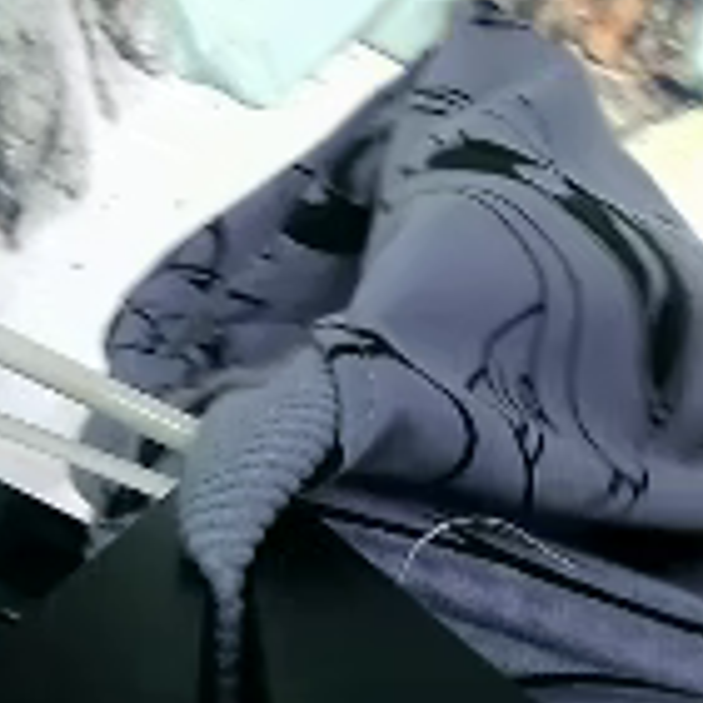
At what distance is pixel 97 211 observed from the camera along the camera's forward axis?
51.2 cm

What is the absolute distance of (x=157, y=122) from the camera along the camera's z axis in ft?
1.669

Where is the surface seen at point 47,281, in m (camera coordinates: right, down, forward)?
(-0.139, -0.032, 0.513)

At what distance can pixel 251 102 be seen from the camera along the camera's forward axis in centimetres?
49.9

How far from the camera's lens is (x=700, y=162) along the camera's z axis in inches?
18.74

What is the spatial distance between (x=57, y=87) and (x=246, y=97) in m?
0.093

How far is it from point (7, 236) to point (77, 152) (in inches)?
2.03

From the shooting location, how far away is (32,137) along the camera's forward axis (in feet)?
1.711

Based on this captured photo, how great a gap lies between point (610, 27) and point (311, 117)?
0.127 m

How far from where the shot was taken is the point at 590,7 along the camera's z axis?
1.606 feet

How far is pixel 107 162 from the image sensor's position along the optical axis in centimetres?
51.3

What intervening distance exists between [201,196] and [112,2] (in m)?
0.102

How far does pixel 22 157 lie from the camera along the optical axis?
52.2cm

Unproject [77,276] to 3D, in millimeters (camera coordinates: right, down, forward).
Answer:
(-124, -34, 510)

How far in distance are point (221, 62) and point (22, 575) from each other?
0.810 ft

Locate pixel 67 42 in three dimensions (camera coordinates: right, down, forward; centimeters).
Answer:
(-13.1, -14.3, 52.0)

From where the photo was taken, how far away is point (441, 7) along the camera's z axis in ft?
1.590

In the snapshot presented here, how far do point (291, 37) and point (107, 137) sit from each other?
95 millimetres
